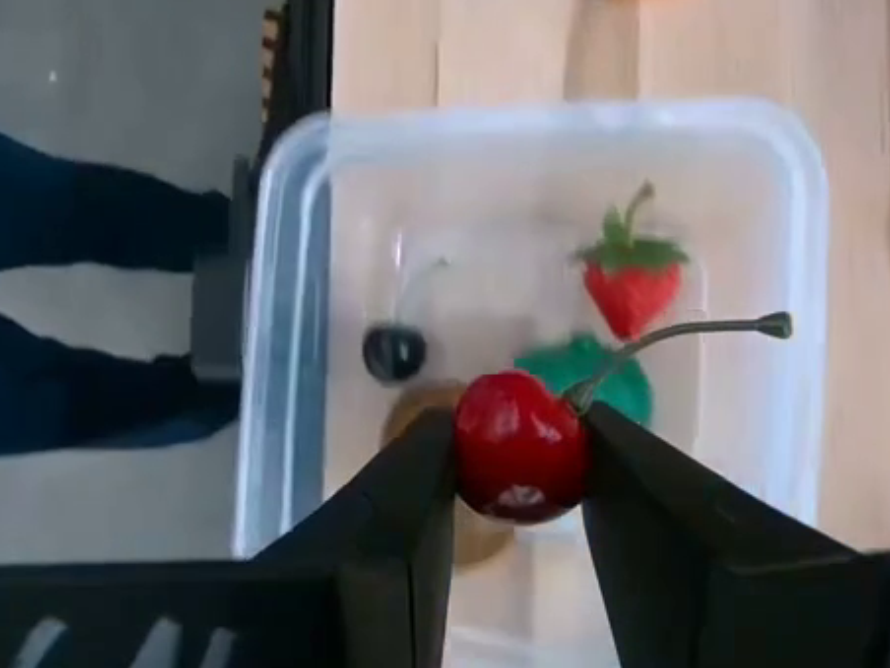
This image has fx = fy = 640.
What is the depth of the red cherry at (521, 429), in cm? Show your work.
True size ≈ 2.2 cm
Edge pixels: (521, 373), (521, 523)
Size in pixels = 523 - 373 = 150 px
Depth = focal length × true size / size in pixels = 640 × 2.2 / 150 = 9.4 cm
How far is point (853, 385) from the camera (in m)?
0.218
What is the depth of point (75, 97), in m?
1.449
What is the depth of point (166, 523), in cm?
134.8
